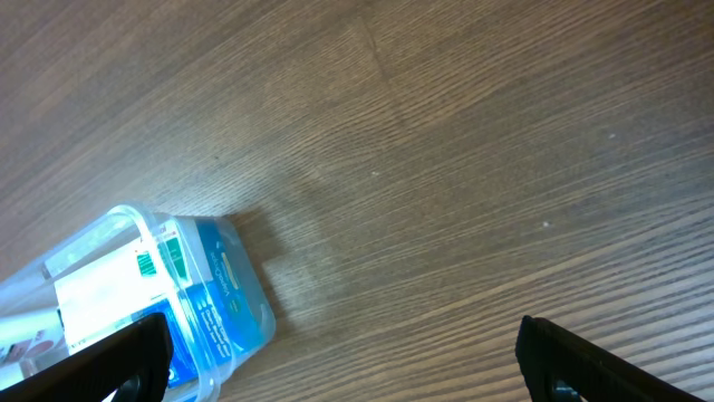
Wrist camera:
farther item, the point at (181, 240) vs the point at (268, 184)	the point at (268, 184)
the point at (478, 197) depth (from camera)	25.1 centimetres
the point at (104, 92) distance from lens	35.1 centimetres
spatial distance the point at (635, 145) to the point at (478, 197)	9.9 centimetres
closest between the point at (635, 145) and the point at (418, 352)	the point at (635, 145)
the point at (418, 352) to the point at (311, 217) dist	12.9 centimetres
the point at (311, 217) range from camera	28.7 centimetres
